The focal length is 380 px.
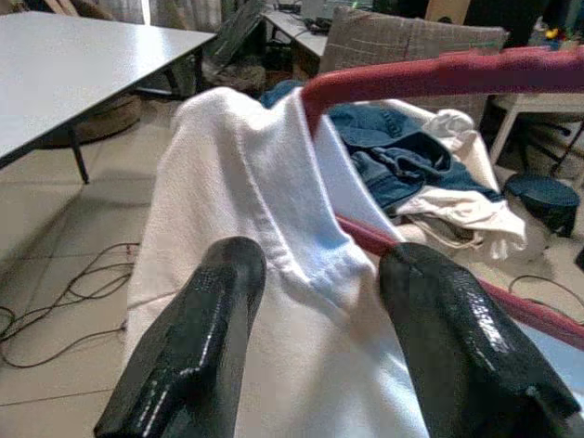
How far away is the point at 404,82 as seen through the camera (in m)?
0.078

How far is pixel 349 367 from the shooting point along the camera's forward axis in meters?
0.110

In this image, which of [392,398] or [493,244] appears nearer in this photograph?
[392,398]

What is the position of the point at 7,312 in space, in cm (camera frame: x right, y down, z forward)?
(-84.4, 27.7, 110.1)

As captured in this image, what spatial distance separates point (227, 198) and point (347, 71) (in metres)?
0.053

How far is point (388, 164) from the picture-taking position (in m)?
0.464

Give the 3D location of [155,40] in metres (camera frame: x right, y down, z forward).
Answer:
(-0.417, -0.546, 1.133)

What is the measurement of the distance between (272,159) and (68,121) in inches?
24.79

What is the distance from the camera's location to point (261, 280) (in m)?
0.095

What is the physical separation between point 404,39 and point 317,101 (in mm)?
818

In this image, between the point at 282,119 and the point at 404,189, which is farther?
the point at 404,189

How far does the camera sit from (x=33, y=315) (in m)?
1.096

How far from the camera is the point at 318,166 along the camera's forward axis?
0.105m

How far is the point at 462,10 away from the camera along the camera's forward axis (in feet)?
3.688

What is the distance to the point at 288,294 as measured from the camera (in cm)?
11.2

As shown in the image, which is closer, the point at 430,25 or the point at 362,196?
the point at 362,196

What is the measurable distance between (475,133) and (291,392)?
2.040ft

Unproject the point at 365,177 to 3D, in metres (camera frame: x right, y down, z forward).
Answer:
(0.090, -0.050, 0.458)

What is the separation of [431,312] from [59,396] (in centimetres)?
110.6

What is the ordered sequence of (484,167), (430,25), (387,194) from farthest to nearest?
(430,25) > (484,167) > (387,194)

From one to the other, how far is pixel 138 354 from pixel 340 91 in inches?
2.69

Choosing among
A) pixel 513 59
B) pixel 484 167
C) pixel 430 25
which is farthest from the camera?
pixel 430 25

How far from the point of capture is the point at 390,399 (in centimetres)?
10.5
